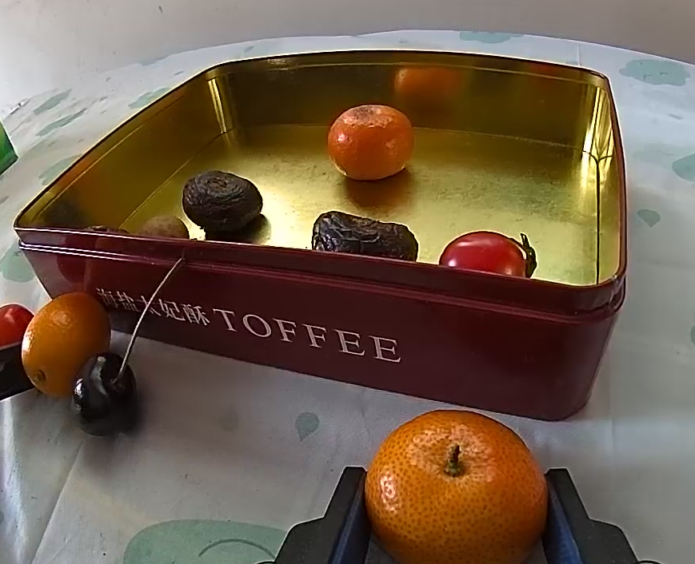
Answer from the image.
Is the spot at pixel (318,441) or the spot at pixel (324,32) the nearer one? spot at pixel (318,441)
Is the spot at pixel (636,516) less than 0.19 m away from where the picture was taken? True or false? True.
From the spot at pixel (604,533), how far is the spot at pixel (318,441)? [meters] 0.085
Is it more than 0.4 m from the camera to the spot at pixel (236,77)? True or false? False.
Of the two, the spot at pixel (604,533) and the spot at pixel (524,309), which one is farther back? spot at pixel (524,309)
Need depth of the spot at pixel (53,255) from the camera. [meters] 0.172
